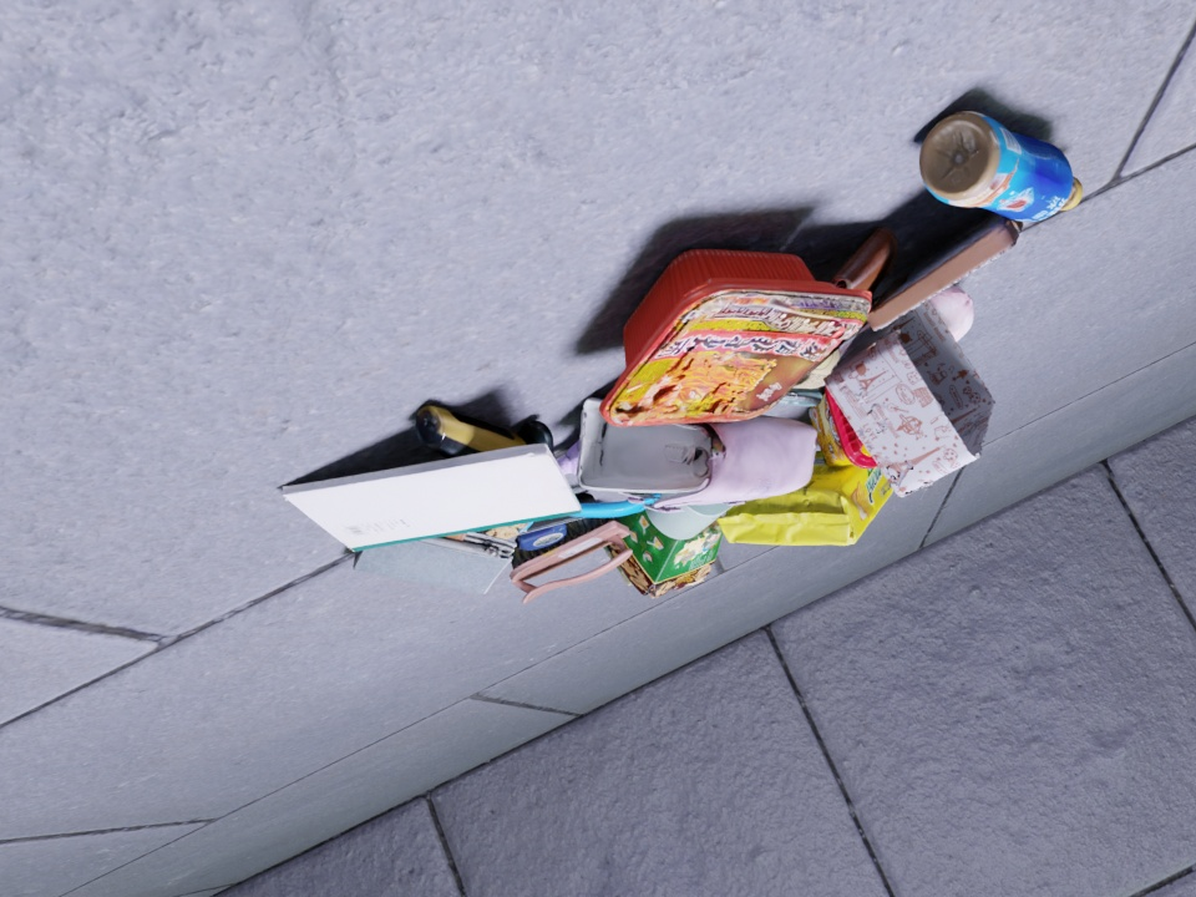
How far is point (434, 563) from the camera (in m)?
1.052
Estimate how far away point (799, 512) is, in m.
1.336
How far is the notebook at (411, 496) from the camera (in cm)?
94.5
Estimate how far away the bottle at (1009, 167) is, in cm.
88.7
